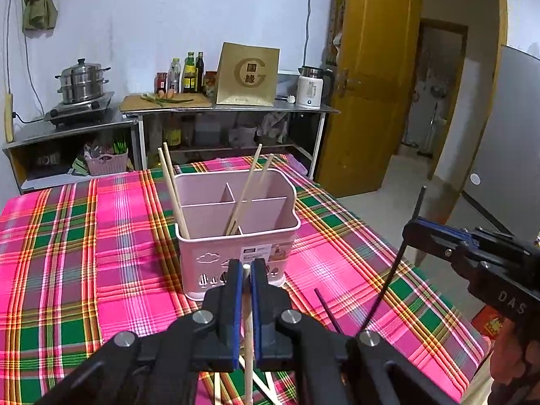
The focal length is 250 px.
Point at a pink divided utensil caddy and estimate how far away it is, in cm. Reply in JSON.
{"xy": [203, 256], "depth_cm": 28.1}
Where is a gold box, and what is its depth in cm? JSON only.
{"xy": [247, 76], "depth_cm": 111.1}
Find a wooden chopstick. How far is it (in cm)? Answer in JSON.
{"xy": [238, 202], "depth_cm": 30.0}
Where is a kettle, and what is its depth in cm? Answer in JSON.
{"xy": [311, 79], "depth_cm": 122.0}
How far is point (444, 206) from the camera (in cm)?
200.2
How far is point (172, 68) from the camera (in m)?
1.329
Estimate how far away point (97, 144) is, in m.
1.076
